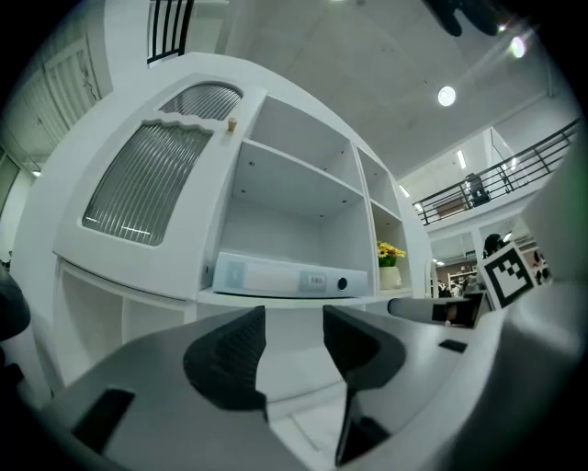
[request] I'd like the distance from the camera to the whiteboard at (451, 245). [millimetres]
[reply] Not in view
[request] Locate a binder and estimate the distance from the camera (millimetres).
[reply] (284, 276), 228 mm
